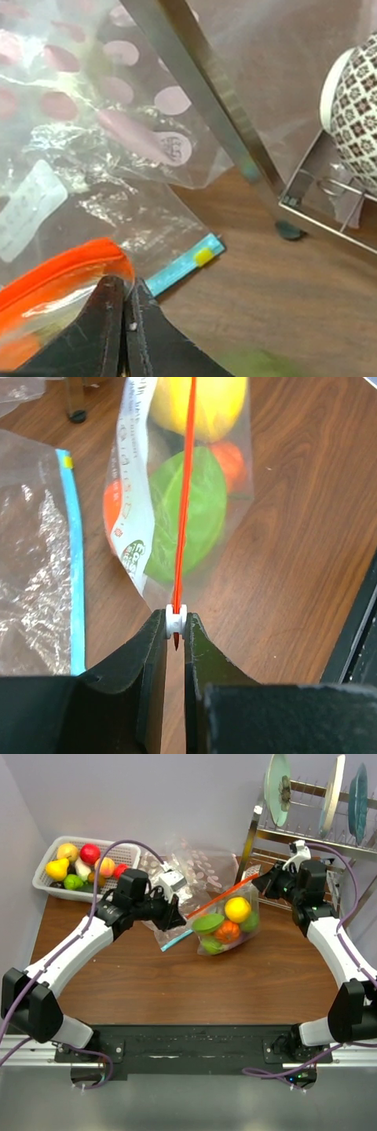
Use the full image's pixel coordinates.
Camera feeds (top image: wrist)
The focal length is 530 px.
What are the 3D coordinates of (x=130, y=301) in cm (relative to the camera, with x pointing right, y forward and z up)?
(-1.3, 11.8, -2.6)

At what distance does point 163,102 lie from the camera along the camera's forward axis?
13.94 inches

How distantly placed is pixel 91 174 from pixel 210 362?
1.080 ft

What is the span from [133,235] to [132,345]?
0.32m

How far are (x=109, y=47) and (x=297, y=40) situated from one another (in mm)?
132

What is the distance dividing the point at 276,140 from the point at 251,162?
0.270 ft

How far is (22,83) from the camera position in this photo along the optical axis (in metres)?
0.34

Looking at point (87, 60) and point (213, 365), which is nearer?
point (213, 365)

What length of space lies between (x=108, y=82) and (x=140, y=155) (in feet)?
0.18

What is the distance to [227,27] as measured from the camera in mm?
391

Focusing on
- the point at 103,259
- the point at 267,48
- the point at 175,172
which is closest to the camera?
the point at 103,259

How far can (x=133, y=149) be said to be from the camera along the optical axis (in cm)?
33.7

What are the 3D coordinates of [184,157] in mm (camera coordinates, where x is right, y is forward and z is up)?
(-3, 335, 19)

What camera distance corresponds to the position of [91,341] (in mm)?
91

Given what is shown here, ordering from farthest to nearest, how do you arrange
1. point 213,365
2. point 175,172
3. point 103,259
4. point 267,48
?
point 267,48
point 175,172
point 103,259
point 213,365

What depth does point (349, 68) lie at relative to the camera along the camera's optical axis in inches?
11.22

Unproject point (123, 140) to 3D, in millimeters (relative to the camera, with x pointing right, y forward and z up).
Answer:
(-42, 335, 30)

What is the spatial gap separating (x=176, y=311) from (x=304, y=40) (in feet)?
0.72

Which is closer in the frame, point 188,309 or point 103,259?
point 103,259

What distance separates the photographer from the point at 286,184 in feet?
1.08

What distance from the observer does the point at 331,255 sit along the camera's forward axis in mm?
375

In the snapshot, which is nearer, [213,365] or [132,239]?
[213,365]

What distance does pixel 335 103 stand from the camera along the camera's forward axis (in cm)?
29.0
